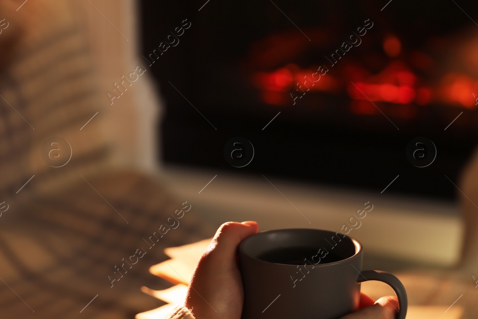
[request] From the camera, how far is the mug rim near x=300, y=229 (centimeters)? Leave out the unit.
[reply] 63
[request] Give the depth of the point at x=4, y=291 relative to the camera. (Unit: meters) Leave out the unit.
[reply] 1.23
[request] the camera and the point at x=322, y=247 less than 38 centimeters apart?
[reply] no
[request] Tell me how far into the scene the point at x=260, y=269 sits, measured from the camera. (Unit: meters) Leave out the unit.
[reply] 0.59
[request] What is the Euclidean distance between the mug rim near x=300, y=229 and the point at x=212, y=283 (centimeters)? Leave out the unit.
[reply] 7
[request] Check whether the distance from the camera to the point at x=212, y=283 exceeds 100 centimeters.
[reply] no
